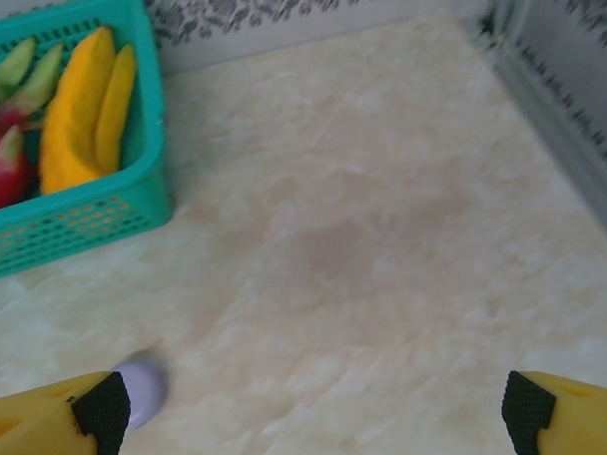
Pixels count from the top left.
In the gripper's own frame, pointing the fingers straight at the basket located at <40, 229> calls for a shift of 214 mm left and 50 mm down.
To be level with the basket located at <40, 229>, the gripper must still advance 210 mm.
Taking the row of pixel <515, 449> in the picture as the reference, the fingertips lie above it.
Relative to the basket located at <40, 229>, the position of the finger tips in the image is lower.
